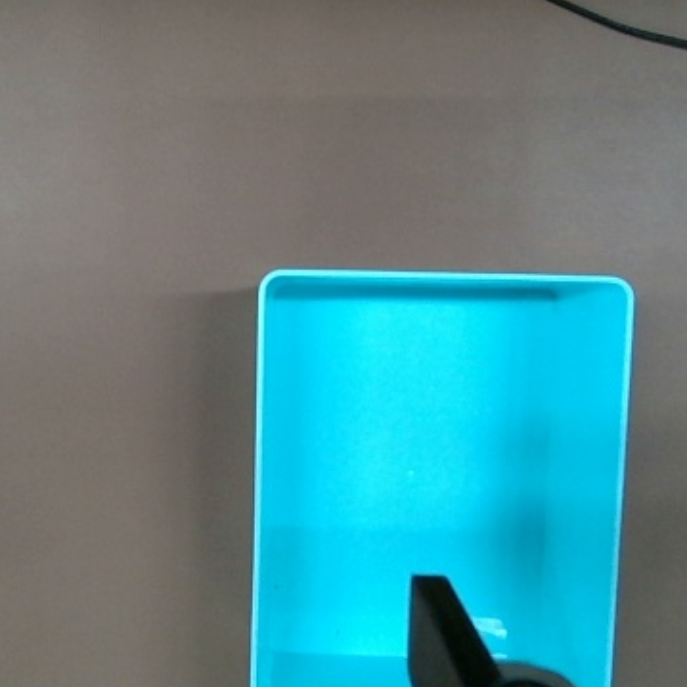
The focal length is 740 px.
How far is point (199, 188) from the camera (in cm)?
57.7
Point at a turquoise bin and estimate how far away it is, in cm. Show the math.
Position in the image: (441, 412)
Opposite edges: (256, 505), (620, 513)
Size in pixels = √((620 - 256)² + (513 - 505)²) = 364 px
Actual size ≈ 26.3 cm
Distance = focal length · actual size / size in pixels = 740 · 26.3 / 364 = 53.5 cm
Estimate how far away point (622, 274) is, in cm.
57.2
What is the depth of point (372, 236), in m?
0.575
